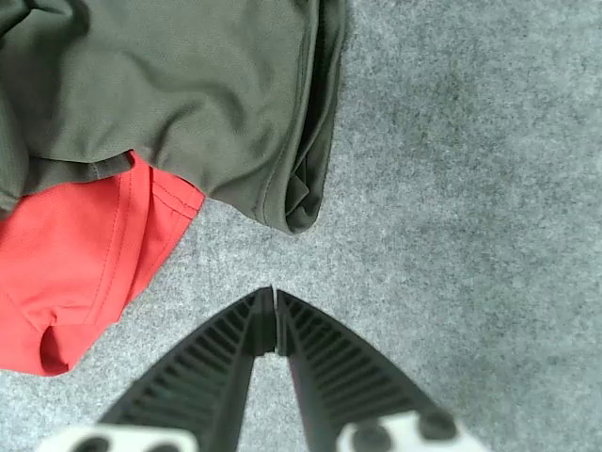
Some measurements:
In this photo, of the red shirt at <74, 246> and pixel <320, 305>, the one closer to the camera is the red shirt at <74, 246>.
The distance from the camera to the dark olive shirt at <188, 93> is 21.7 cm.
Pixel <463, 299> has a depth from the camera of 25.2 cm.
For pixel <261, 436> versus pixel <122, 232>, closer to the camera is pixel <122, 232>.
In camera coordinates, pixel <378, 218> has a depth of 24.6 cm.
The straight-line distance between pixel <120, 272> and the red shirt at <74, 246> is 2.6 cm.
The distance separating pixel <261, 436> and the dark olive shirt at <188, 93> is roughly 20.7 cm.
